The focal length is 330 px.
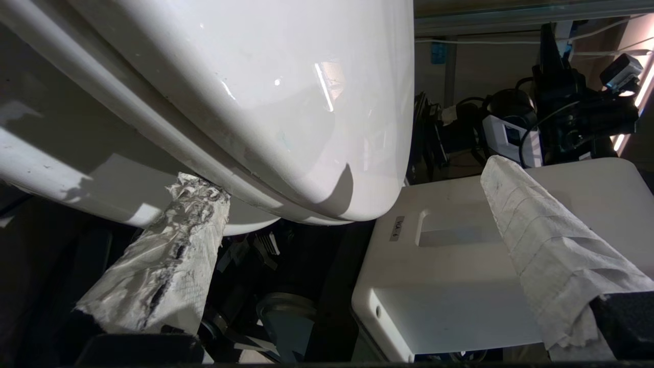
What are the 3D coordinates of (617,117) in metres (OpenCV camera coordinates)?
(0.461, -0.119, 0.518)

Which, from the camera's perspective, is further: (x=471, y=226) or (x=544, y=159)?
(x=544, y=159)

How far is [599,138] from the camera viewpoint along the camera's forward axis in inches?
21.33

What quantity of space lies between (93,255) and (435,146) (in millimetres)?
609

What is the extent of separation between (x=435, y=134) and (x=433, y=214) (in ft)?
1.207

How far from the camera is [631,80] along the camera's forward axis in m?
0.495

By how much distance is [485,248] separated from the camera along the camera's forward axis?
309 mm

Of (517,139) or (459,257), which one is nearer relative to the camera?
(459,257)

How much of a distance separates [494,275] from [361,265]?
0.130 m

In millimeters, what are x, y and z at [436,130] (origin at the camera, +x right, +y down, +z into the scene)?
(229, -129, 691)

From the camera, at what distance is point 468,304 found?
0.311 m

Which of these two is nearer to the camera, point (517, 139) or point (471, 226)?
point (471, 226)

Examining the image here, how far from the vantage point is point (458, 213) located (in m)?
0.359

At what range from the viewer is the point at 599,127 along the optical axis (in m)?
0.530

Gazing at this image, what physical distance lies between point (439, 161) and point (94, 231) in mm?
602

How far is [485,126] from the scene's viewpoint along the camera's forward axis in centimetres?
60.5

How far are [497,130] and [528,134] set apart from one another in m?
0.048

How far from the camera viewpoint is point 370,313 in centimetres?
32.4

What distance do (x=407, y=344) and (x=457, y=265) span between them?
12.4 cm

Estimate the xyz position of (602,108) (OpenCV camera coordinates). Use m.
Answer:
(0.441, -0.135, 0.521)

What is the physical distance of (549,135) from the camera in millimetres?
568
